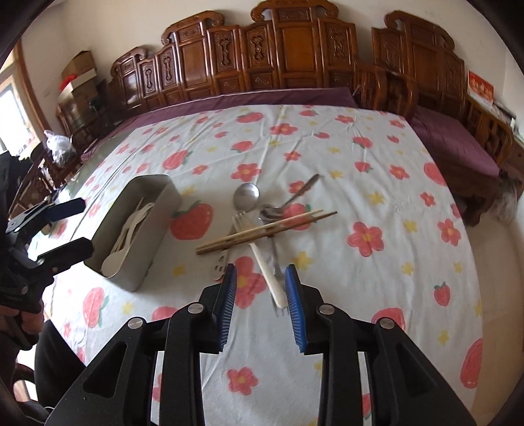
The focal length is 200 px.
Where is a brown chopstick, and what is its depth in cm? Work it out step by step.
Position in the image: (266, 232)
Edge pixels: (196, 251), (337, 213)
Size in the image = √((337 − 196)² + (251 − 213)²) = 146 px
Actual size ≈ 21.1 cm
Depth = focal length × actual size / size in the image = 200 × 21.1 / 146 = 28.9 cm
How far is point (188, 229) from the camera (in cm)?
31.2
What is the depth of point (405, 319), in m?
0.174
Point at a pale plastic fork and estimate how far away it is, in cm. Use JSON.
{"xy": [241, 221], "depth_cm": 30.5}
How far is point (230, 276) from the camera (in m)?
0.108
